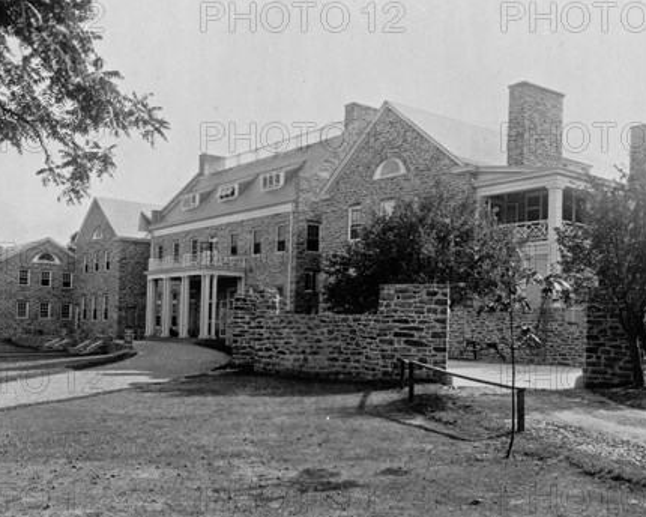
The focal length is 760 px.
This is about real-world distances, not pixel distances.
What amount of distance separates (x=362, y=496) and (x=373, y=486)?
0.39 meters

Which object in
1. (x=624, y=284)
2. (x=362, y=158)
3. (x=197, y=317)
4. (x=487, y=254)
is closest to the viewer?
(x=624, y=284)

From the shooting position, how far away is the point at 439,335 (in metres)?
14.7

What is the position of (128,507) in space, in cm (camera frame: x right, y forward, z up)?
(-172, 683, -219)

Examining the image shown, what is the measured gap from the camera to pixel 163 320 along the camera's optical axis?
144 ft

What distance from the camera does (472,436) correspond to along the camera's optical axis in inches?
389

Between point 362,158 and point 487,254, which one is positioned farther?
point 362,158

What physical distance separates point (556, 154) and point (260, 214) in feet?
49.0

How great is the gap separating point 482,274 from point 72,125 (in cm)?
1393

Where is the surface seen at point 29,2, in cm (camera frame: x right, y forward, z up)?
(-197, 511, 172)

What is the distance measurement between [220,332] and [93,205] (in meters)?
18.3

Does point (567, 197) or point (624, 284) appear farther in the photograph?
point (567, 197)

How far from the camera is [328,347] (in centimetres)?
1702

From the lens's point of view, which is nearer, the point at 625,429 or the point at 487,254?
the point at 625,429

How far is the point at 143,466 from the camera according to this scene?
8.38 m

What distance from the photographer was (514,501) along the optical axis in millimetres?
6994

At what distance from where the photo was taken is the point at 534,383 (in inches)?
647

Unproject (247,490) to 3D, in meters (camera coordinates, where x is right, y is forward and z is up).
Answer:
(-0.72, 7.35, -2.21)

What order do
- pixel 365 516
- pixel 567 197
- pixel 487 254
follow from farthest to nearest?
pixel 567 197
pixel 487 254
pixel 365 516

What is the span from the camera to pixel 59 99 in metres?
6.17

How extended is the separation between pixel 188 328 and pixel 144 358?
18.4 m

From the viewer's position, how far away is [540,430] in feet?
33.4

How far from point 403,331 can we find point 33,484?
869cm
